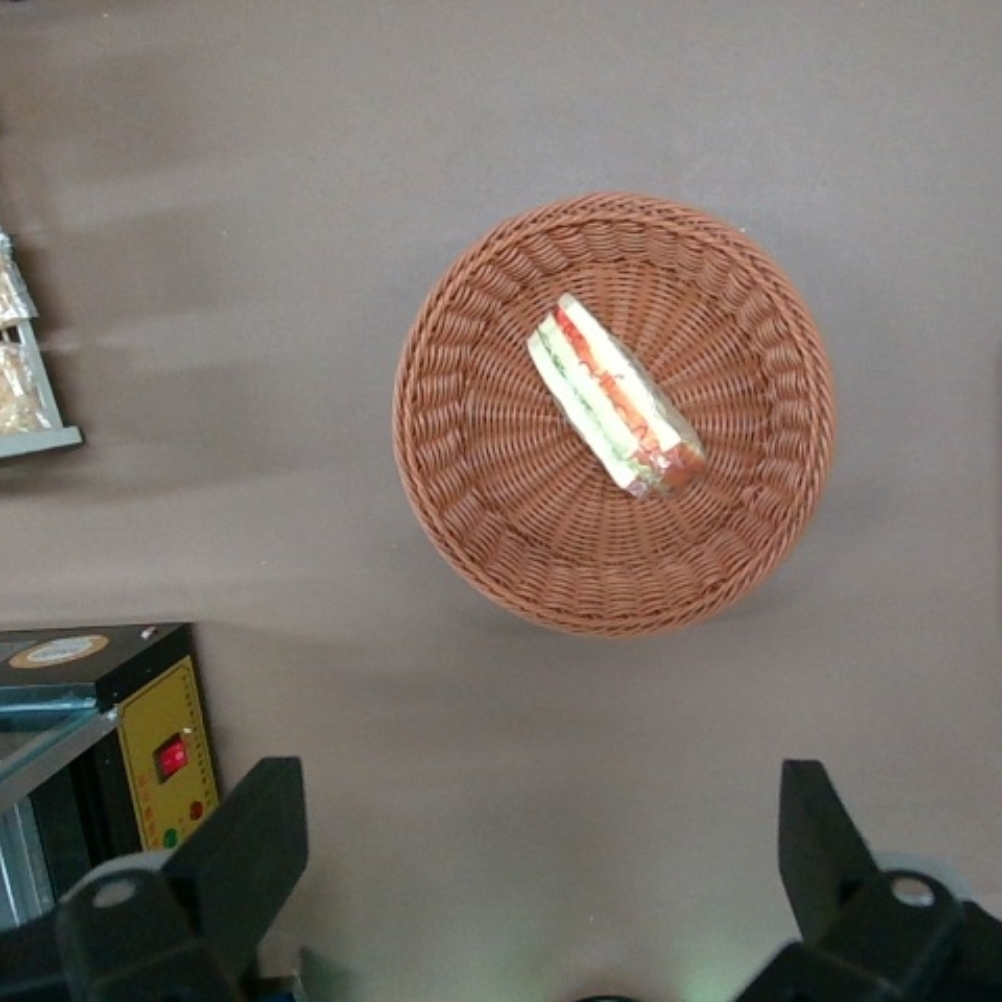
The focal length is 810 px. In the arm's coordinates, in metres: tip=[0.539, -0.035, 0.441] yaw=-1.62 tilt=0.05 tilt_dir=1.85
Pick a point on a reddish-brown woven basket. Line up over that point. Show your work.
Reddish-brown woven basket: pixel (512, 495)
Spot straight below the gripper: (618, 473)
Offset right in the image ≈ -0.076 m
Offset up in the image ≈ -0.015 m
Image right, in the arm's axes = (cos(yaw), sin(yaw)) = (cos(-1.62), sin(-1.62)) = (-0.049, -0.999)
Image up, in the arm's axes = (-sin(yaw), cos(yaw)) = (0.999, -0.049)
Move = offset right * image right + offset up * image up = -0.076 * (-0.049, -0.999) + (-0.015) * (0.999, -0.049) = (-0.011, 0.077) m
Target = tip + move = (0.539, -0.035) + (-0.011, 0.077) = (0.528, 0.042) m
Distance to move = sqrt((-0.011)^2 + 0.077^2) = 0.078 m
Lined up before moving (within 0.02 m)? 0.078 >= 0.02, so no
